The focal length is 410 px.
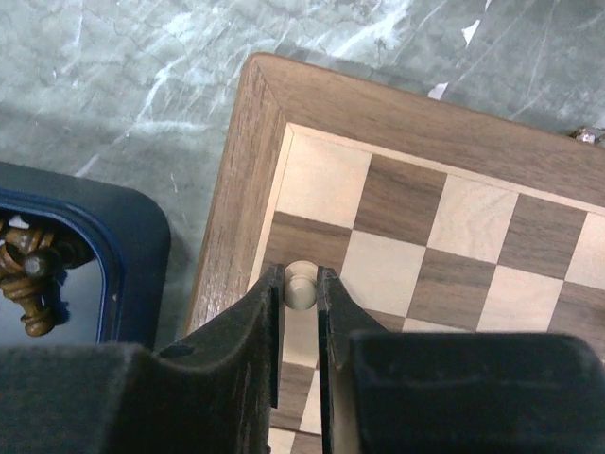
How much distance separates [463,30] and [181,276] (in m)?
0.16

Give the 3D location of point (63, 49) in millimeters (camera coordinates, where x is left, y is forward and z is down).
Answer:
(97, 170, -72)

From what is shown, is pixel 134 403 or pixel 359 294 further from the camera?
pixel 359 294

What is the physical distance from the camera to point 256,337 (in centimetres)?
8.5

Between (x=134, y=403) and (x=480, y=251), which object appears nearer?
(x=134, y=403)

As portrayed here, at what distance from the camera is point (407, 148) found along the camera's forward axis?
15.5cm

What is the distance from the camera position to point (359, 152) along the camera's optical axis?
0.508 ft

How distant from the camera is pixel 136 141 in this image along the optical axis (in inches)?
6.95

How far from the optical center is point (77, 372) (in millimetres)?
34

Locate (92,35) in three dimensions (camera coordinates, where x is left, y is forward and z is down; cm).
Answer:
(8.6, 16.9, -7.8)

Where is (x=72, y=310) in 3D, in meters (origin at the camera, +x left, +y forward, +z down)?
(0.102, 0.186, 0.037)

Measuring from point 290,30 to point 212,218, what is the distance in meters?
0.08

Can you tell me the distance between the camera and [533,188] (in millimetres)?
159

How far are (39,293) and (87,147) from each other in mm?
65

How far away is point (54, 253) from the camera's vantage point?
0.16 meters

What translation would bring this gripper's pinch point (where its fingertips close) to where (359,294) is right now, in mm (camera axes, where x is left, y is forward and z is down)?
(-22, 14, 9)

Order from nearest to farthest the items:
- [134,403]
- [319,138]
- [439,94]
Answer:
[134,403]
[319,138]
[439,94]

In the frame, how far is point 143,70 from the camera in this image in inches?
6.76

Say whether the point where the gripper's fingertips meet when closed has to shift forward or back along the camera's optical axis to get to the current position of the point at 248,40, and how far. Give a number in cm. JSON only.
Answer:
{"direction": "forward", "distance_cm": 2.1}

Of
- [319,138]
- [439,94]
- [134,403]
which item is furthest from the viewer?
[439,94]

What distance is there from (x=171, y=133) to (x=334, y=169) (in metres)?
0.07

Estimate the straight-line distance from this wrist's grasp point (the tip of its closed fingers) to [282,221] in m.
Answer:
0.02

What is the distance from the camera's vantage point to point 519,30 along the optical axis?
0.17 metres

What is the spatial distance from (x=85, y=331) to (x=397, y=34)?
0.620 ft

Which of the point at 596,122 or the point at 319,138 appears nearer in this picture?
the point at 319,138

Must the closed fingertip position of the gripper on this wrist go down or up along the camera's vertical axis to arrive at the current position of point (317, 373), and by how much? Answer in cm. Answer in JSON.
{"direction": "down", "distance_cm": 4.2}

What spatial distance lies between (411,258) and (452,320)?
1.26 inches
